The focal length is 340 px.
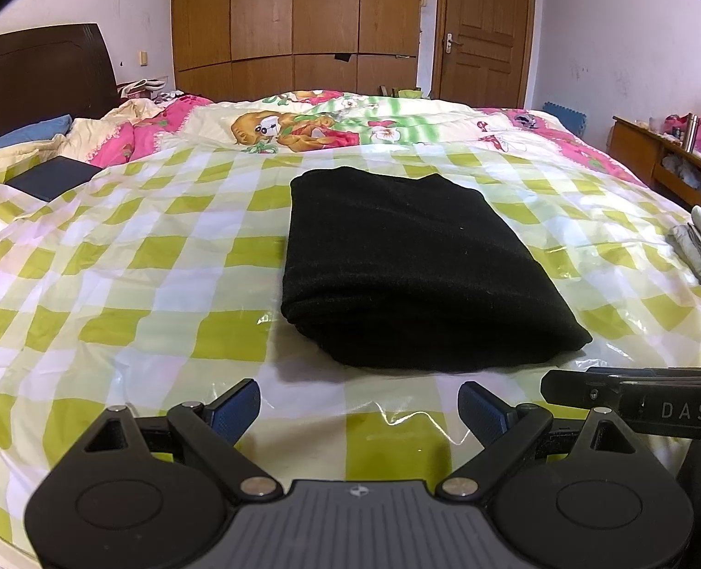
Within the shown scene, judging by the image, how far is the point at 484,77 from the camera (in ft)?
8.165

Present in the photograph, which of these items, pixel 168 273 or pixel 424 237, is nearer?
pixel 424 237

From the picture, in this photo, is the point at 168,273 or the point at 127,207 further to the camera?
the point at 127,207

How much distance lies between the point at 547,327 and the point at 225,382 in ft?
0.709

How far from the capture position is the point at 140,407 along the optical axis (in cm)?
17.8

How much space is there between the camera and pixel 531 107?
262.6 centimetres

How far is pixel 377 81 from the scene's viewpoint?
2.047 meters

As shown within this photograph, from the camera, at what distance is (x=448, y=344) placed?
0.697ft

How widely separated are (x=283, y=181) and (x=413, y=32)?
2152 millimetres

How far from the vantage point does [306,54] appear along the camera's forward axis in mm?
1890

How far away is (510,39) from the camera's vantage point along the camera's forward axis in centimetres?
225.6

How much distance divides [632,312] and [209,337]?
15.50 inches

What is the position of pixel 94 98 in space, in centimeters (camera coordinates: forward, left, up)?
(93.6, 101.2, 75.5)

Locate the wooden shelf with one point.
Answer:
(669, 156)

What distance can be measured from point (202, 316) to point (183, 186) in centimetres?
30.4

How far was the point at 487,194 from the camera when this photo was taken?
1.562ft

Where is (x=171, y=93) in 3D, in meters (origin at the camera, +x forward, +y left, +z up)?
(1.338, 0.874, 0.947)

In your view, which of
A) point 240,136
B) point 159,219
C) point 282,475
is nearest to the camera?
point 282,475
